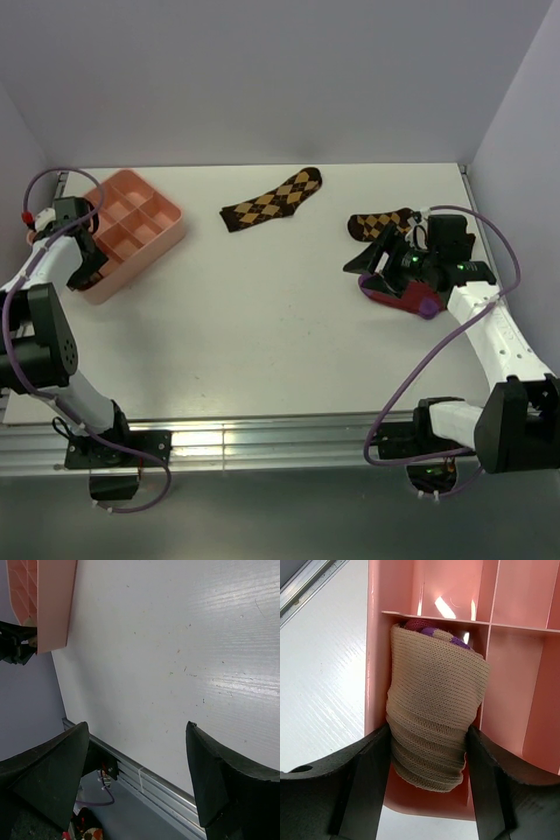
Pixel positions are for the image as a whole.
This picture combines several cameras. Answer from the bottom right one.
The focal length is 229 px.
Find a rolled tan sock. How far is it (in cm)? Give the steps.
Position in the image: (433, 711)
Endpoints: (431, 790), (441, 630)
Apparent size = sqrt((441 - 431)^2 + (790 - 630)^2) = 160 px
Actual size ≈ 9.3 cm
Distance = focal length * actual size / apparent size = 229 * 9.3 / 160 = 13.3 cm
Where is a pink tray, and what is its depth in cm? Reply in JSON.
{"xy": [532, 706], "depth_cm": 19.8}
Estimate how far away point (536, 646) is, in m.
0.190
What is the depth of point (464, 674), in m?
0.122
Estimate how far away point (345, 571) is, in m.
0.185
